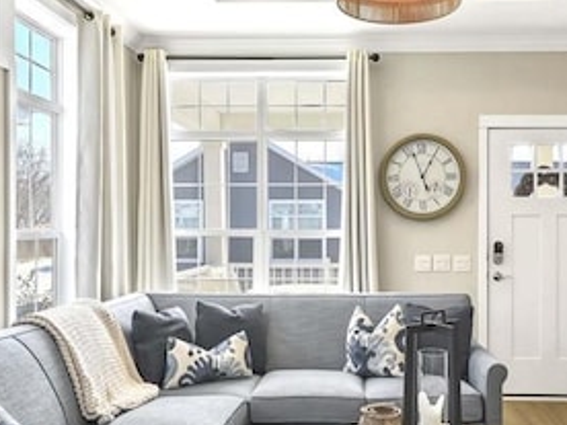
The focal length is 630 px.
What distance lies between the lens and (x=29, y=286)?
3622 mm

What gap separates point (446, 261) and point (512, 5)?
5.97 feet

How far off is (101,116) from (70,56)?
387 mm

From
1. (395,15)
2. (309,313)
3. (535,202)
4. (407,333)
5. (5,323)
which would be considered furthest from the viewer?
(535,202)

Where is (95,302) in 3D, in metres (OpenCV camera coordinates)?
(-0.91, 0.45, 3.26)

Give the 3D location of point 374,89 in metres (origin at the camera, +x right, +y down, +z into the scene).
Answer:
(0.70, -0.91, 4.68)

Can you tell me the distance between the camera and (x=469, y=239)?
4555 millimetres

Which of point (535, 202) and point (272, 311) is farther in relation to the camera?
point (535, 202)

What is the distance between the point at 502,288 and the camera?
451cm

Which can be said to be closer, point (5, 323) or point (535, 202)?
point (5, 323)

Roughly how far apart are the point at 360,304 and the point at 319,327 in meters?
0.29

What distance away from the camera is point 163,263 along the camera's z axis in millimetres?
4639

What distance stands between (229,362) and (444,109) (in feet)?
8.05

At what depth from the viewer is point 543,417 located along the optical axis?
403 centimetres

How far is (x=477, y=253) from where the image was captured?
4535 mm

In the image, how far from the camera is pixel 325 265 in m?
4.80

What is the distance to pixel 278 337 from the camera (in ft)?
12.3

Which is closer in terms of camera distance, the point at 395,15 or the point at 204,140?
the point at 395,15

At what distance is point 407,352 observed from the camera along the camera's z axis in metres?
1.88

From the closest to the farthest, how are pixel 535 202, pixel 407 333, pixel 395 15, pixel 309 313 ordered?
1. pixel 407 333
2. pixel 395 15
3. pixel 309 313
4. pixel 535 202

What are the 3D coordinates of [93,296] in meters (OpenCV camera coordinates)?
(-1.08, 0.49, 3.82)

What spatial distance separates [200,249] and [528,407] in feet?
8.71

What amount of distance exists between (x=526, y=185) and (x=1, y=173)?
3415 mm
